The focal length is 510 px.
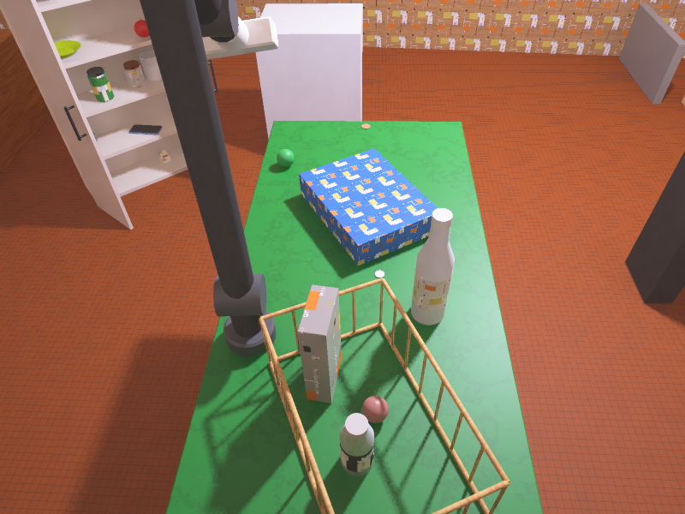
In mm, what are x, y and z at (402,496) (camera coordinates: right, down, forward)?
(82, 328, 698)

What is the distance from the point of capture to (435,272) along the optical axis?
0.802 metres

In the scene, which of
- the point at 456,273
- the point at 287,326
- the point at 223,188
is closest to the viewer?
the point at 223,188

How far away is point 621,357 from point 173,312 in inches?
63.51

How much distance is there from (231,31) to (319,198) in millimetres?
422

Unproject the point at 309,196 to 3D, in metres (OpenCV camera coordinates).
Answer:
(-0.072, -0.132, 1.117)

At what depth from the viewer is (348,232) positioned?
98.9 cm

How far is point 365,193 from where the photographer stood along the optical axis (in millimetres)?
1073

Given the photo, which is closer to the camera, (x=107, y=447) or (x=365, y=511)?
(x=365, y=511)

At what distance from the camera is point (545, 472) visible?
1.482m

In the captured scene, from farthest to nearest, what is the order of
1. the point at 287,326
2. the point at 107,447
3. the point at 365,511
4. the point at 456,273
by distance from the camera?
the point at 107,447 → the point at 456,273 → the point at 287,326 → the point at 365,511

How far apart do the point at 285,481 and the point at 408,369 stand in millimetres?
257

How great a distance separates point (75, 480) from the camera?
1.499 m

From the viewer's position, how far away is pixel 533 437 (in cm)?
155.6

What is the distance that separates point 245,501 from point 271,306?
0.342 metres

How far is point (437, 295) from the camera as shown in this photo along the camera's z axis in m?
0.842

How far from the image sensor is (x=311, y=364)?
726mm

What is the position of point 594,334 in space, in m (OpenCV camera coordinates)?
(0.898, 0.276, 1.814)

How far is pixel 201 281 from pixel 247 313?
1.314 meters

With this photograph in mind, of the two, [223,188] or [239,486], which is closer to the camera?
[223,188]

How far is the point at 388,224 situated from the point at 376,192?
0.343 feet

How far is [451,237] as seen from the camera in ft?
3.455
